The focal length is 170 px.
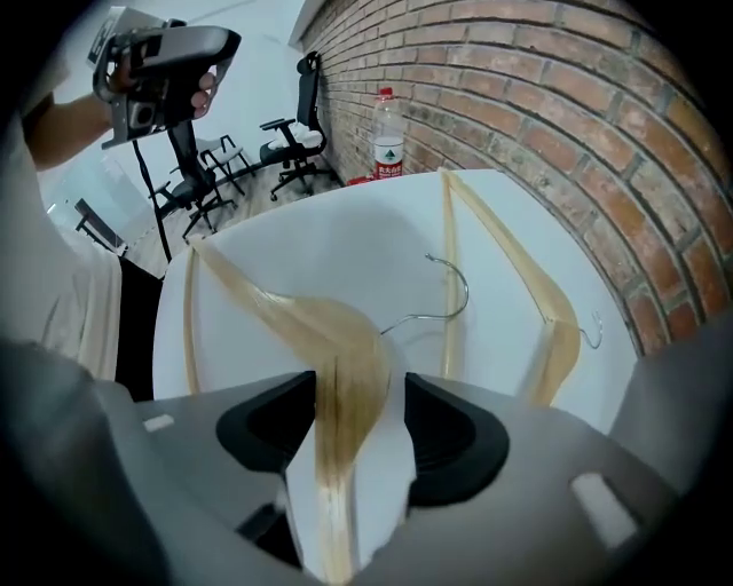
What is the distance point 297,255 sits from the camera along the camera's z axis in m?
0.16

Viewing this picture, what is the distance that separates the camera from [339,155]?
116.0 centimetres

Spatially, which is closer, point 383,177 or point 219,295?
point 219,295

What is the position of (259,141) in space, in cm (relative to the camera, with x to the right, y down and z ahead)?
(-128.1, -183.3, 154.3)

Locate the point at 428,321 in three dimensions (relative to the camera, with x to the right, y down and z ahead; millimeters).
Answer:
(51, 25, 129)

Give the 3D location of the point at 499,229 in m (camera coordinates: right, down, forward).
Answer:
(0.170, -0.075, 0.176)

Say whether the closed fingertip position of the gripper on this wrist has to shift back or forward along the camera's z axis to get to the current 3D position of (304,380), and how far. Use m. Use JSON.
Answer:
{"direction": "back", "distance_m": 0.029}

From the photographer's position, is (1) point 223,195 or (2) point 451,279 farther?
(1) point 223,195

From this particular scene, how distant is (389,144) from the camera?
395mm

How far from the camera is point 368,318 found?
131mm

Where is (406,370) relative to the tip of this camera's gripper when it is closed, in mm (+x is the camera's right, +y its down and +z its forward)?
(37, 4, 6)

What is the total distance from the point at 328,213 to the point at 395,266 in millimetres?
104

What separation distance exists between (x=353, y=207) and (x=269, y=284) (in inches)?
5.00

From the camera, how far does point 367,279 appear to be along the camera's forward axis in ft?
0.48

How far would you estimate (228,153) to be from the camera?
4.138 feet

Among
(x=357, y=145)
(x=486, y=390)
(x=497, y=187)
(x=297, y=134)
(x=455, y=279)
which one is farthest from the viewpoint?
(x=297, y=134)

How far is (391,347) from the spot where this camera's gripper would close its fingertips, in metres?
0.03

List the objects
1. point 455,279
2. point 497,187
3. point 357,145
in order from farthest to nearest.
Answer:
point 357,145, point 497,187, point 455,279

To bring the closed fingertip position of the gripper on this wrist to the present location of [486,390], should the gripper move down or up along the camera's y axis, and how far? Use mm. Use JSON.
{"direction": "down", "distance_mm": 22}

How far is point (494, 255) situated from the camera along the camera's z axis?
158mm

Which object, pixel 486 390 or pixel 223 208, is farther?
pixel 223 208

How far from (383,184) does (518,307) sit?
21.7 centimetres

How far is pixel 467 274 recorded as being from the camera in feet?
0.48

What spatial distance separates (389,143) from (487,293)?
485 mm

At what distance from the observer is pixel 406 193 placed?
0.675 ft

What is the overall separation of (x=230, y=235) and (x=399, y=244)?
21.0 centimetres

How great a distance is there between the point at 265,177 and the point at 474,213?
2335 mm
